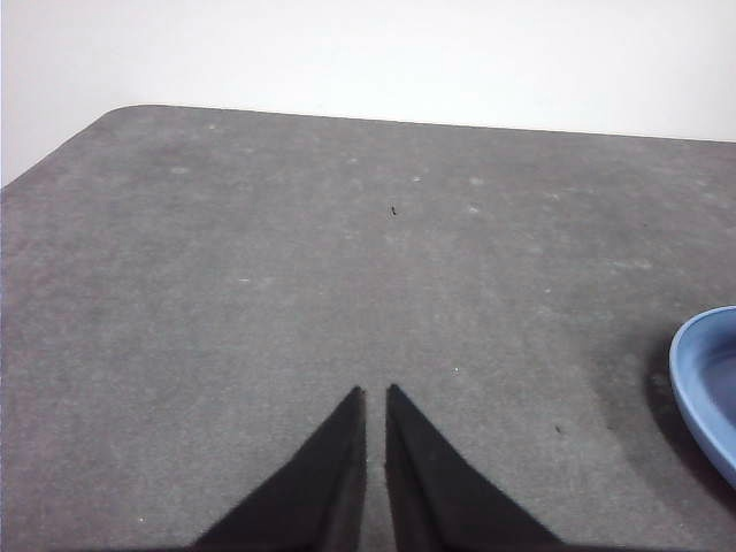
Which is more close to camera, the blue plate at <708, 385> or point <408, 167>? blue plate at <708, 385>
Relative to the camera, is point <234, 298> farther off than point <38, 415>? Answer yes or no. Yes
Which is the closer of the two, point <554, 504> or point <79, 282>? point <554, 504>
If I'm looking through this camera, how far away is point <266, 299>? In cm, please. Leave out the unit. 35.1
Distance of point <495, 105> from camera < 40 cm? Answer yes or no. No
